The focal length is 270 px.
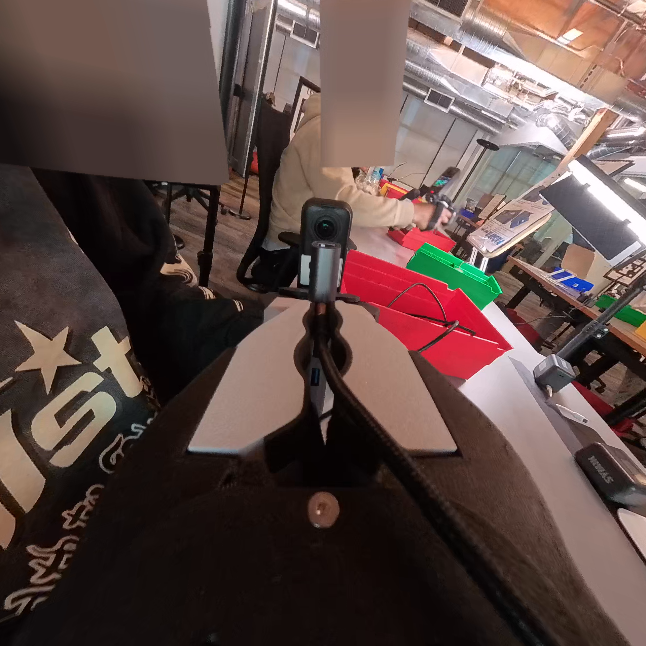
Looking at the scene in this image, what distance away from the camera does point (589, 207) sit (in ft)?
2.124

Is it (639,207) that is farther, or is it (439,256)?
(439,256)

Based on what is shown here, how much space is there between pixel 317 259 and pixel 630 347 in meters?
2.446

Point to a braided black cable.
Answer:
(350, 397)

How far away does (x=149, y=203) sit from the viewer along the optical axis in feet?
1.057

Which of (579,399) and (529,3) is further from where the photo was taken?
(529,3)

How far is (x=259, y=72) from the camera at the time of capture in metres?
0.528

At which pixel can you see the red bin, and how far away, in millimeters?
(464, 335), 432 millimeters

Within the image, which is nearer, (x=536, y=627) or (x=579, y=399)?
(x=536, y=627)

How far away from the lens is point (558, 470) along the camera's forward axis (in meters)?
0.417

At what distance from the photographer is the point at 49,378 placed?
0.668 feet

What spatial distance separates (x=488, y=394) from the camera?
519 millimetres

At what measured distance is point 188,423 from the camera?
0.228 feet

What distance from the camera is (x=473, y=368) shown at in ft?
1.631

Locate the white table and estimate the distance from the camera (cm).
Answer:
(496, 395), 52.6 cm

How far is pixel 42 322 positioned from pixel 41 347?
0.058ft

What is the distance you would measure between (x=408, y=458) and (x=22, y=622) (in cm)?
25.6

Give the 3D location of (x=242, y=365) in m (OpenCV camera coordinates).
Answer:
(-0.026, 0.014, 0.088)

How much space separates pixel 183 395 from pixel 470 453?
3.01 inches

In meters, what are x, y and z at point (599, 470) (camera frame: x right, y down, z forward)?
(0.425, 0.227, 0.418)
